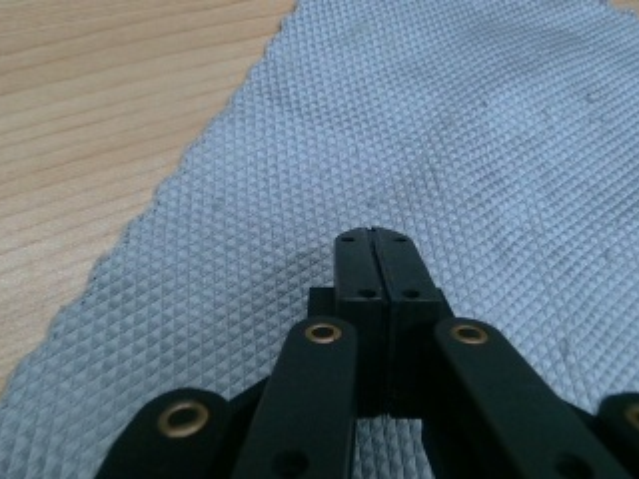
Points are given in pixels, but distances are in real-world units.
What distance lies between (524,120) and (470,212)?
0.043m

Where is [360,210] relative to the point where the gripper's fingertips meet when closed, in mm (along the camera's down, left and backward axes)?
(-15, 0, -21)

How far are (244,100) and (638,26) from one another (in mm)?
168

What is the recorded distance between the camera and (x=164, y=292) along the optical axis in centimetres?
11.9

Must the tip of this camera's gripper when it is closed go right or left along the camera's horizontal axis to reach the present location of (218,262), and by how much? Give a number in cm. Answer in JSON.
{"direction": "left", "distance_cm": 4.1}

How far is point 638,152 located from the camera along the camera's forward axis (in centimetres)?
14.9

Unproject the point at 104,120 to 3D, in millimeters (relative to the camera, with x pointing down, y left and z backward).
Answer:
(-37, 66, -133)

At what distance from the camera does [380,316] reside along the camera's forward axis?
0.252 feet

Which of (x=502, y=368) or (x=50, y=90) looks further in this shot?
(x=50, y=90)

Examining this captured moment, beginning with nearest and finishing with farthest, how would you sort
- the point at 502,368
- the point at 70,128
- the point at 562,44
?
the point at 502,368 → the point at 70,128 → the point at 562,44

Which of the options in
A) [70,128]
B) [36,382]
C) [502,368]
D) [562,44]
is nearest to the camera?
[502,368]

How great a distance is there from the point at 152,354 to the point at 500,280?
9.9 cm

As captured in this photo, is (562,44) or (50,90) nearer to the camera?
(50,90)

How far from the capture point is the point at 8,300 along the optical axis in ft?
0.380

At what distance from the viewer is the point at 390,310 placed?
7.6 cm

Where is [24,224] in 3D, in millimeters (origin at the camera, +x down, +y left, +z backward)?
(-4, 82, -121)

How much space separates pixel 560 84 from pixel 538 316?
0.294ft

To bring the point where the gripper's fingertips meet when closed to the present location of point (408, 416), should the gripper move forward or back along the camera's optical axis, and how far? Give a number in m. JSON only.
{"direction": "back", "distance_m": 0.029}

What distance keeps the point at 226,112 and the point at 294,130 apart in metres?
0.022

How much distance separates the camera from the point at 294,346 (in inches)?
2.63

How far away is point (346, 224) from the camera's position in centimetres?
13.1

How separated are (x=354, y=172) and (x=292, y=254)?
0.033 metres

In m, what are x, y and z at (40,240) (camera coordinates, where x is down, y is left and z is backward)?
(0.000, 0.078, -0.121)

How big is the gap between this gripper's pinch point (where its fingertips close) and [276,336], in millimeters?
31

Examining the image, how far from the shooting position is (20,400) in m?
0.105

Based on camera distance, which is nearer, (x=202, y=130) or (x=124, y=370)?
(x=124, y=370)

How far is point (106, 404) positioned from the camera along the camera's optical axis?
107 millimetres
